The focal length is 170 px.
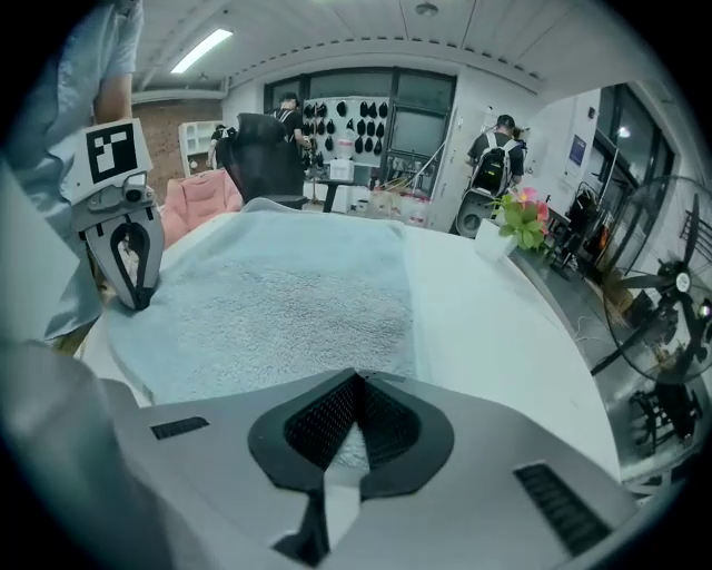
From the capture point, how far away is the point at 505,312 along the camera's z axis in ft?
0.579

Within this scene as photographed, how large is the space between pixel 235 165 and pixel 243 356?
3.030 ft

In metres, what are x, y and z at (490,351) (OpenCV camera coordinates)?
(0.130, 0.061, 0.134)

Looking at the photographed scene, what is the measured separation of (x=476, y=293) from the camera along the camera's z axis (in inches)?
7.83

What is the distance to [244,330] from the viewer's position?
0.128 meters

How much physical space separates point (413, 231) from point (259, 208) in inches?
13.61

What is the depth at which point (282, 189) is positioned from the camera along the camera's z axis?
88.3cm

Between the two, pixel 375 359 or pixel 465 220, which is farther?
pixel 465 220

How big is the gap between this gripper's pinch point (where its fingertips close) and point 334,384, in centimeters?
2.3

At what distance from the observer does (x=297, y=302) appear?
150 mm

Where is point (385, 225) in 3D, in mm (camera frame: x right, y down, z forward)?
(57, -127, 324)

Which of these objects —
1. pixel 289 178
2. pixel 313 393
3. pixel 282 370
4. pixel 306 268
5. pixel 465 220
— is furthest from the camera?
pixel 465 220

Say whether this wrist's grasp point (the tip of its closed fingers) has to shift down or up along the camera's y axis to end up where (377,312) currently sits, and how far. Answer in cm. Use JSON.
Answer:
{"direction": "up", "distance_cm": 3.0}

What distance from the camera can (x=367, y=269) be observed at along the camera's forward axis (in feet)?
0.683

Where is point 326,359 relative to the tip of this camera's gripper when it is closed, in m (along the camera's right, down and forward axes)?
(-0.017, 0.001, 0.016)

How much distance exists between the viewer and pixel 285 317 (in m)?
0.139

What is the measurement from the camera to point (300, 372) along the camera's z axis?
0.376 feet

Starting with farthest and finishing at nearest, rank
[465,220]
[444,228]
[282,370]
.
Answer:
1. [444,228]
2. [465,220]
3. [282,370]

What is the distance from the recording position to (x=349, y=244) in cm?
24.9

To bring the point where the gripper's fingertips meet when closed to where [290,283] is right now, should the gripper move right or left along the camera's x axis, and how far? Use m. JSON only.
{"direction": "left", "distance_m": 0.060}

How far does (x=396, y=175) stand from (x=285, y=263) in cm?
306.7

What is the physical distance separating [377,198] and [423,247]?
8.132 feet

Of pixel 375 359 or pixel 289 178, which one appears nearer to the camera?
pixel 375 359

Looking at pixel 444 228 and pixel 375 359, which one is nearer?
pixel 375 359

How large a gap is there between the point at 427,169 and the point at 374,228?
288.8 centimetres

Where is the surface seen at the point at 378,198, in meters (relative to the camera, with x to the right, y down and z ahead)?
(0.331, -1.372, 2.374)

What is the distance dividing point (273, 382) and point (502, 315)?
0.840ft
